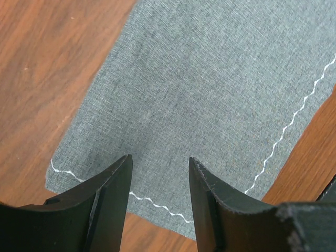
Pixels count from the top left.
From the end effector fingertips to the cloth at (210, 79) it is 12 centimeters.
